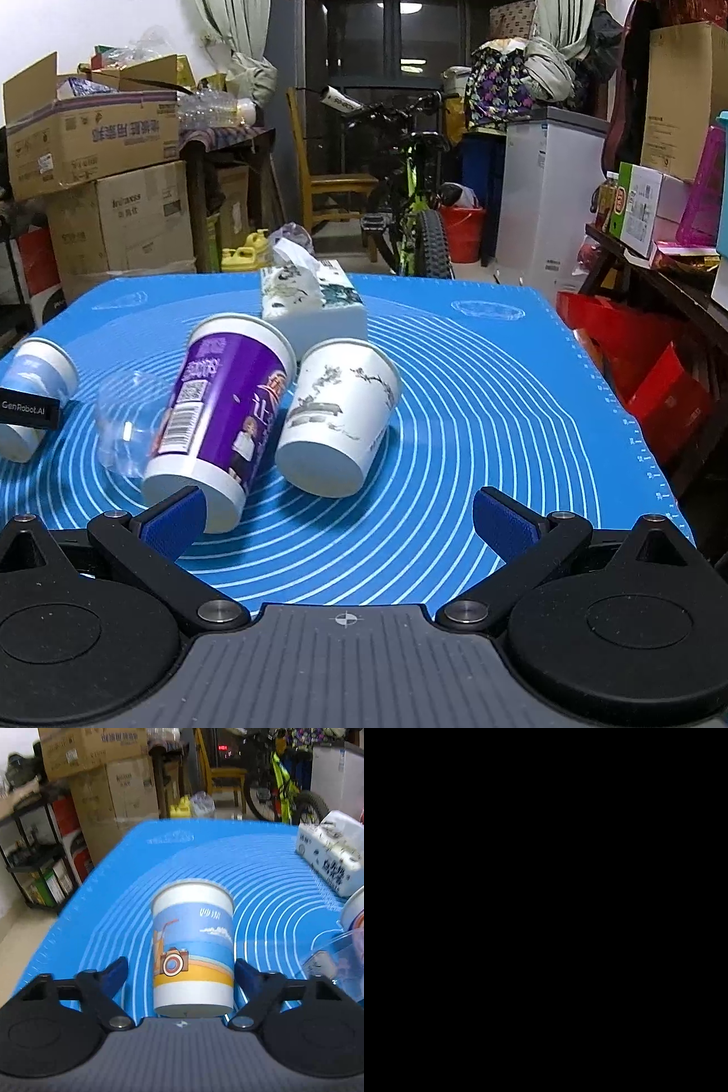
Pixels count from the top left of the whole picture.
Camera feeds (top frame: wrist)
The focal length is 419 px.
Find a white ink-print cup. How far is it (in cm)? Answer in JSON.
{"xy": [339, 415], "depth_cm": 22.0}
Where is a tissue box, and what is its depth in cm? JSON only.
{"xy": [311, 305], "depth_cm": 34.1}
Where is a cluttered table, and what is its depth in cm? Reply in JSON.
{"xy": [695, 269], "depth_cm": 59.5}
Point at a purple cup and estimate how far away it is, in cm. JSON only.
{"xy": [224, 415], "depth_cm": 21.2}
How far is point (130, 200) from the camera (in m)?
0.911
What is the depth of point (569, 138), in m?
1.028
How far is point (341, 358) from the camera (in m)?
0.247
